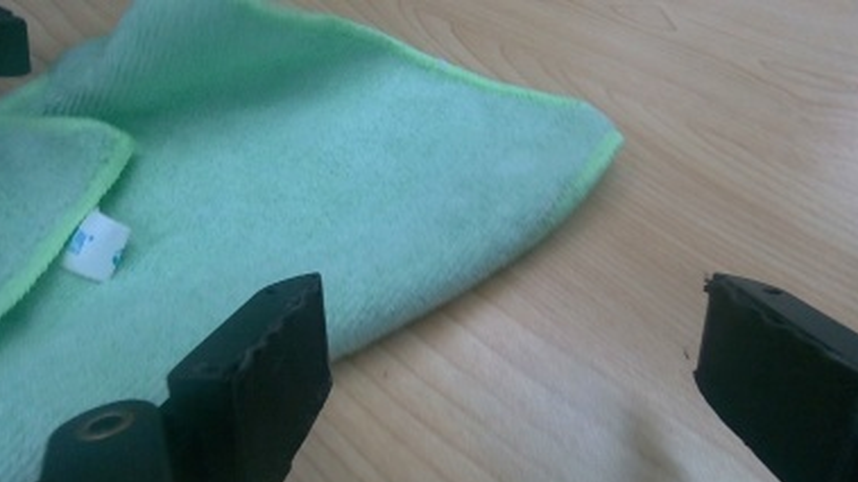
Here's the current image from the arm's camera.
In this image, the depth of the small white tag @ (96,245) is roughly 16.0 centimetres.
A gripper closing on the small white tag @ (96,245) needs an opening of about 1.7 centimetres.
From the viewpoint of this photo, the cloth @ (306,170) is 17.9 centimetres away.
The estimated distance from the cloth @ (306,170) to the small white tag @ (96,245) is 7.2 centimetres.
